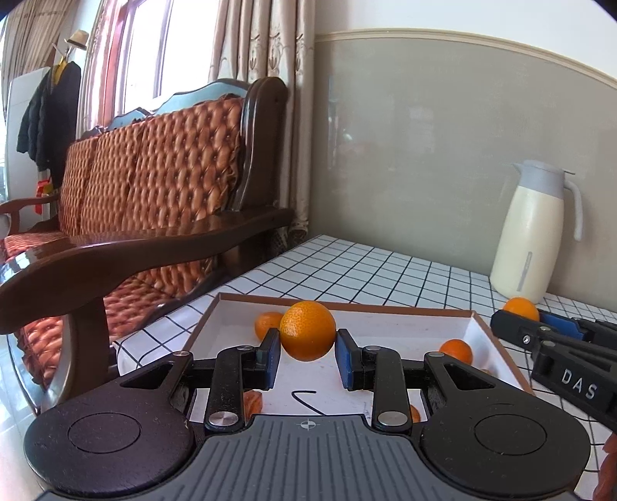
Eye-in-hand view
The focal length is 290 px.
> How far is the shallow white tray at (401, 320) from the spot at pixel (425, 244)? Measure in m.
0.38m
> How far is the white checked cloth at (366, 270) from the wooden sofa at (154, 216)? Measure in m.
0.60m
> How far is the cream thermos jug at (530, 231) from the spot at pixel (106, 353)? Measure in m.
0.75m
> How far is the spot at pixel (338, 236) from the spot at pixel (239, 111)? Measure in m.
0.41m
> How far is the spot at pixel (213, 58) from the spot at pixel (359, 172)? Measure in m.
0.57m
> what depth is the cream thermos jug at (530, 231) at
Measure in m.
0.41m
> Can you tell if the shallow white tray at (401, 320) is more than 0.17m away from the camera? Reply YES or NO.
YES
